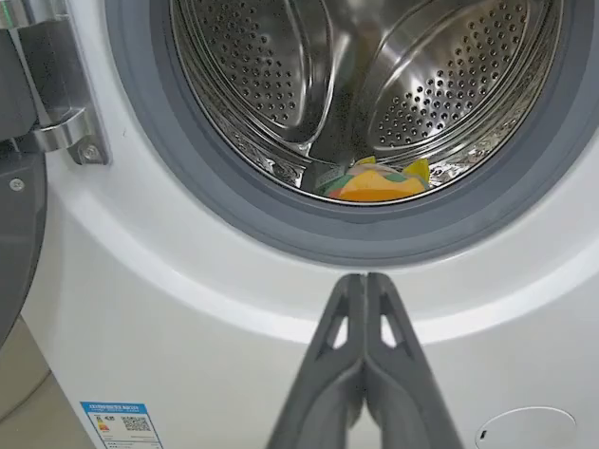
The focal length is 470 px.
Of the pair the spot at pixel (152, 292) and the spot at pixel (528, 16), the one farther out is the spot at pixel (152, 292).
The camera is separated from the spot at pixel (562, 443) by 19.2 inches.
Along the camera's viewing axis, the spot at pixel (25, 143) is 12.8 inches out.
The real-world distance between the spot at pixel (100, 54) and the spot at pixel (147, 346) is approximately 10.1 inches.
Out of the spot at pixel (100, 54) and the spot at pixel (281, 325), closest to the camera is the spot at pixel (100, 54).
